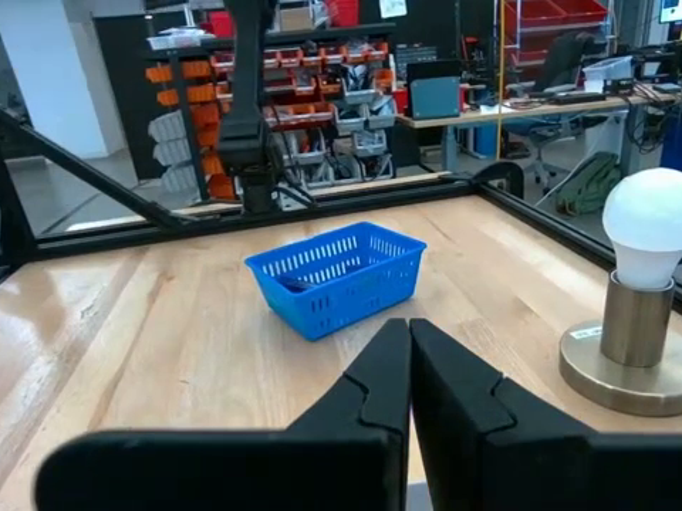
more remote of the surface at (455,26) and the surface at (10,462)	the surface at (455,26)
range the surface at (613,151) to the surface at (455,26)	1.567 meters
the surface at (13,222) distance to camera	0.674 meters
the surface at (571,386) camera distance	0.323 meters
